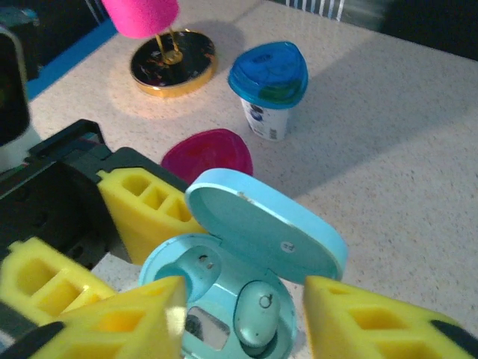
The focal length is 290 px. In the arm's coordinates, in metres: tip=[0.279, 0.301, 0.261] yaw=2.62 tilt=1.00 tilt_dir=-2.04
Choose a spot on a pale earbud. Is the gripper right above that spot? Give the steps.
Pale earbud: at (258, 317)
Going straight down, the gripper lands at: (246, 296)
Gap right in the image ~ 0.004 m
Gap up in the image ~ -0.007 m
Image right, in the arm's axes = (cos(yaw), sin(yaw)) = (cos(2.62), sin(2.62)) = (-0.867, 0.498)
Image up, in the arm's axes = (-sin(yaw), cos(yaw)) = (-0.498, -0.867)
Move = gap right * image right + gap up * image up = 0.004 * (-0.867, 0.498) + (-0.007) * (-0.498, -0.867) = (0.000, 0.008) m
New position = tip + move = (0.279, 0.301) + (0.000, 0.008) = (0.279, 0.309) m
Distance to move = sqrt(0.000**2 + 0.008**2) = 0.008 m
Lined up (within 0.02 m)? 0.008 < 0.02, so yes
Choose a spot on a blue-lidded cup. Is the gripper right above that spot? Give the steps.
Blue-lidded cup: at (269, 87)
Going straight down, the gripper lands at: (246, 296)
Gap right in the image ~ 0.020 m
Gap up in the image ~ 0.256 m
Image right, in the arm's axes = (cos(yaw), sin(yaw)) = (cos(2.62), sin(2.62)) = (-0.867, 0.498)
Image up, in the arm's axes = (-sin(yaw), cos(yaw)) = (-0.498, -0.867)
Move = gap right * image right + gap up * image up = 0.020 * (-0.867, 0.498) + 0.256 * (-0.498, -0.867) = (-0.145, -0.212) m
New position = tip + move = (0.279, 0.301) + (-0.145, -0.212) = (0.134, 0.089) m
Distance to move = sqrt((-0.145)**2 + (-0.212)**2) = 0.257 m
Lined up (within 0.02 m)? 0.257 >= 0.02, so no
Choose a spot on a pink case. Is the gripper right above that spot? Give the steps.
Pink case: at (208, 152)
Going straight down, the gripper lands at: (246, 296)
Gap right in the image ~ -0.047 m
Gap up in the image ~ 0.161 m
Image right, in the arm's axes = (cos(yaw), sin(yaw)) = (cos(2.62), sin(2.62)) = (-0.867, 0.498)
Image up, in the arm's axes = (-sin(yaw), cos(yaw)) = (-0.498, -0.867)
Move = gap right * image right + gap up * image up = -0.047 * (-0.867, 0.498) + 0.161 * (-0.498, -0.867) = (-0.039, -0.163) m
New position = tip + move = (0.279, 0.301) + (-0.039, -0.163) = (0.240, 0.138) m
Distance to move = sqrt((-0.039)**2 + (-0.163)**2) = 0.168 m
Lined up (within 0.02 m)? 0.168 >= 0.02, so no
